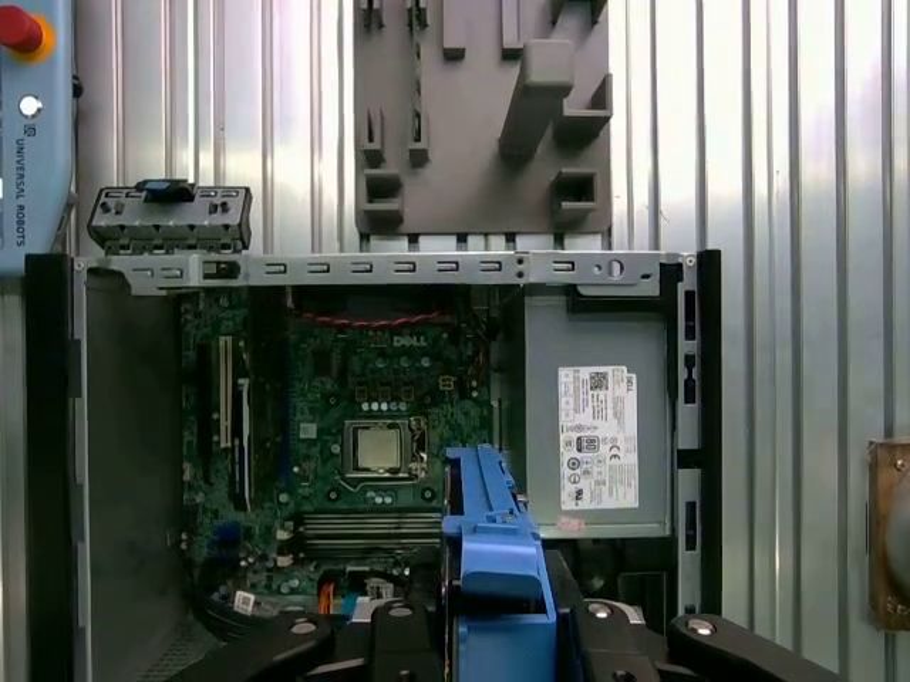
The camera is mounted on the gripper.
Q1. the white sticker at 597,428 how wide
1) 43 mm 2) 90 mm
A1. 1

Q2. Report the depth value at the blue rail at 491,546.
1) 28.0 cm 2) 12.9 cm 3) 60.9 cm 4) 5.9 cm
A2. 2

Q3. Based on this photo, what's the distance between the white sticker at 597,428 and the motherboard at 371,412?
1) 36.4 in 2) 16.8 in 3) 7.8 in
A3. 3

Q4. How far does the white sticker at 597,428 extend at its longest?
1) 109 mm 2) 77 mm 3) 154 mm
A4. 2

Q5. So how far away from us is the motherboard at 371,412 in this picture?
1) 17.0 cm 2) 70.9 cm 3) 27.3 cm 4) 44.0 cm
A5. 4

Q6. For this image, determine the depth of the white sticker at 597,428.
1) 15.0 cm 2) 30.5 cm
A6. 2

